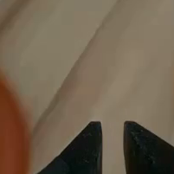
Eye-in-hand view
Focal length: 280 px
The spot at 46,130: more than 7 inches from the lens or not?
yes
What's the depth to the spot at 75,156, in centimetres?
7.4 centimetres
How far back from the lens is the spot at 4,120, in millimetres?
241 millimetres
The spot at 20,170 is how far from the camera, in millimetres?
240 millimetres
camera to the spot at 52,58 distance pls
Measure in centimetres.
27.5 centimetres
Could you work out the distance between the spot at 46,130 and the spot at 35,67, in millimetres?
61 millimetres
